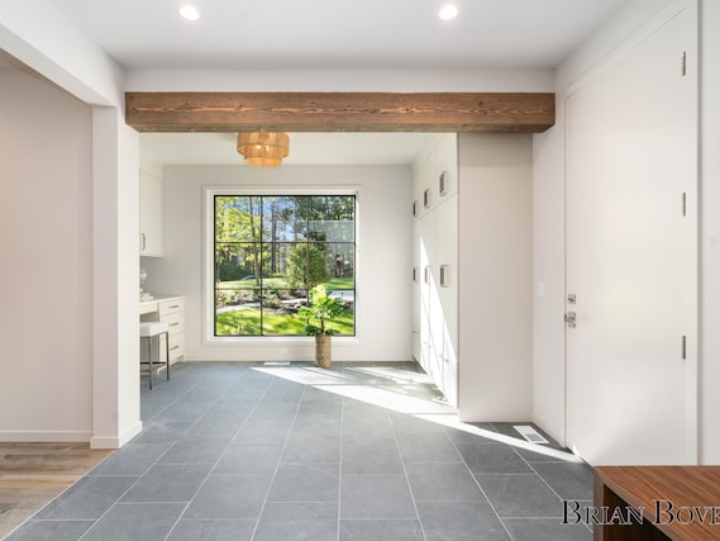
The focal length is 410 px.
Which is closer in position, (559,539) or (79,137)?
(559,539)

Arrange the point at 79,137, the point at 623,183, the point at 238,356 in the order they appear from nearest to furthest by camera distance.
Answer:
the point at 623,183
the point at 79,137
the point at 238,356

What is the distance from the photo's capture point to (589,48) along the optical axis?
2696mm

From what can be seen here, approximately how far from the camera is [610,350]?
8.13 feet

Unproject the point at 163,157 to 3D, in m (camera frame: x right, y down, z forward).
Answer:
(-2.62, -1.50, 5.34)

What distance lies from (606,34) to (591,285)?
1535 millimetres

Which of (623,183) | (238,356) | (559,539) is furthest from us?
(238,356)

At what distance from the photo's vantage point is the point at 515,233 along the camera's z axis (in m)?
3.43

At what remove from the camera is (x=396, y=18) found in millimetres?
2456

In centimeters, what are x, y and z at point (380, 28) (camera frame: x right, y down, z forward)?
(12, -151, 255)

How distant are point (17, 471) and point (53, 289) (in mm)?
1229

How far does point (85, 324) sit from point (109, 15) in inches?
81.9

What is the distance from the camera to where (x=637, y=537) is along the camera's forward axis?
1399mm

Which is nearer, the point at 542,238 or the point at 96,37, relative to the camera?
the point at 96,37

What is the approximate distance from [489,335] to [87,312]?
3144mm

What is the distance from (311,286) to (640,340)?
14.7ft

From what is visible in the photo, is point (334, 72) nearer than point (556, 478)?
No

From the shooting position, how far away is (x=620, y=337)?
7.84 ft

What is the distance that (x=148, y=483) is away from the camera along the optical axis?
7.98ft

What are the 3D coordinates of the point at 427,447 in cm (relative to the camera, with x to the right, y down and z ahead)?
(49, 129, 297)

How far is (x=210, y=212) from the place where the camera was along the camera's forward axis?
588 centimetres

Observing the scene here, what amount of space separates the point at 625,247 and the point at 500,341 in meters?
1.36

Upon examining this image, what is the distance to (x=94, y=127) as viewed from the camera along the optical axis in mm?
2913
